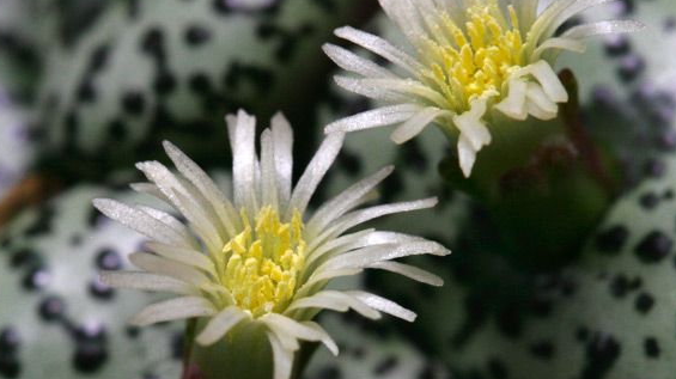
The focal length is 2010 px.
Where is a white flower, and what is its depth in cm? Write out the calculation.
Location: (261, 243)
Endpoints: (93, 202), (448, 252)
Span in the image = √((448 - 93)² + (252 - 202)²) = 359 px
Real span ≈ 1.4 cm
Depth = focal length × real span / span in the image = 2010 × 1.4 / 359 = 7.8 cm
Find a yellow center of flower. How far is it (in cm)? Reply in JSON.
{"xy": [265, 262], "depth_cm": 8.2}
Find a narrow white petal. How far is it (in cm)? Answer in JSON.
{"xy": [382, 255], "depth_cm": 8.0}
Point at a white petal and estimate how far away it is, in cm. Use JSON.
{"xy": [375, 214], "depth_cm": 8.2}
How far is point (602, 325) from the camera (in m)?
0.090
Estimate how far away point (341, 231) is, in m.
0.083
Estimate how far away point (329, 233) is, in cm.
8.2
